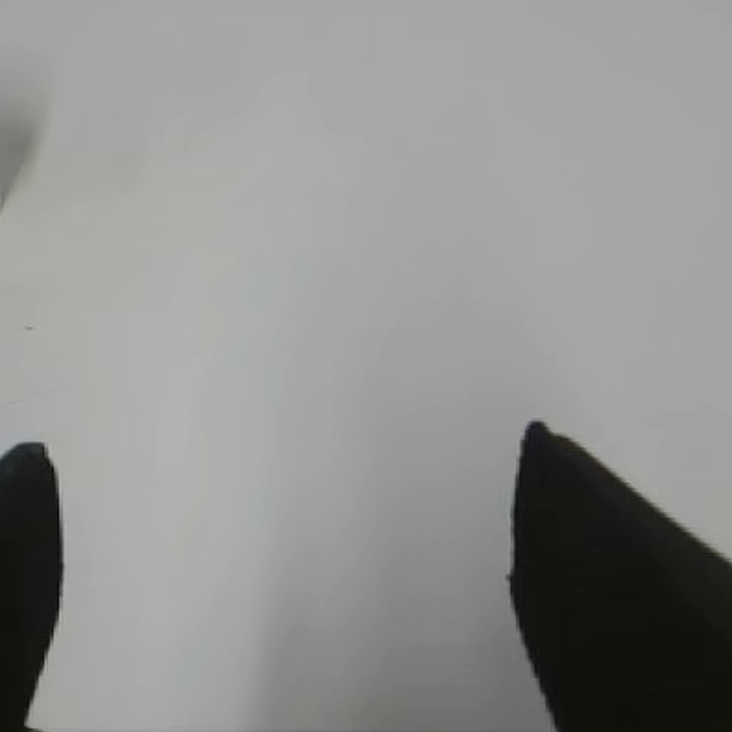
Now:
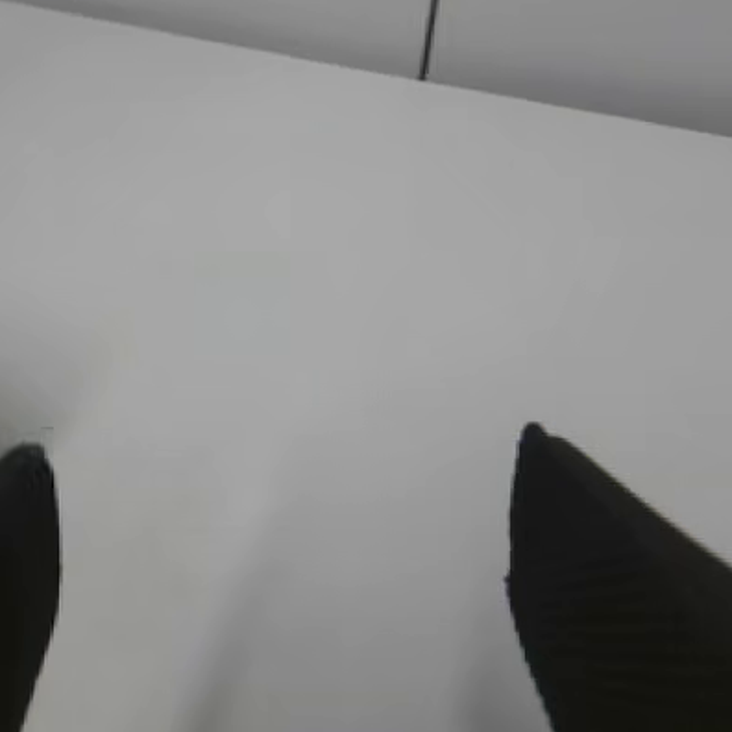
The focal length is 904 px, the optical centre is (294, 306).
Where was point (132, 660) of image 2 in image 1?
[127, 204]
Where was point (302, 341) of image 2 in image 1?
[171, 26]
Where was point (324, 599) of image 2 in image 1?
[220, 154]
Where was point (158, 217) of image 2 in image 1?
out of view
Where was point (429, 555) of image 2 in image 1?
[273, 119]
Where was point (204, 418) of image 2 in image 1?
[125, 85]
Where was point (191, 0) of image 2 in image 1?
out of view
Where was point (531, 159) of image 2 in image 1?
out of view
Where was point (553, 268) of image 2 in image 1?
out of view
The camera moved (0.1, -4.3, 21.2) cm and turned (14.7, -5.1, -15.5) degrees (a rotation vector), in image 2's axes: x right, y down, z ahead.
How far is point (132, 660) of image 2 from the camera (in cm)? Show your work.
Same point in image 1: (127, 204)
Lens distortion: small
With the camera's turn undone = (127, 204) rotated by (-14.7, 5.1, 15.5) degrees = (210, 405)
Disparity in y = 405 - 660 = -255 px
Pixels from centre = 405 - 306 = 99 px
Depth = (focal length × move down - pixels from centre × move ahead) / disparity = (904 × (-4.3) - 99 × 21.2) / (-255) = (-3887.2 - 2098.8) / (-255) = -5986 / (-255) = 23.5 cm
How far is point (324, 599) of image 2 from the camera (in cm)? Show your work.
Same point in image 1: (220, 154)
Lens distortion: small
With the camera's turn undone = (220, 154) rotated by (-14.7, 5.1, 15.5) degrees = (312, 382)
Disparity in y = 382 - 599 = -217 px
Pixels from centre = 382 - 306 = 76 px
Depth = (focal length × move down - pixels from centre × move ahead) / disparity = (904 × (-4.3) - 76 × 21.2) / (-217) = (-3887.2 - 1611.2) / (-217) = -5498.4 / (-217) = 25.3 cm
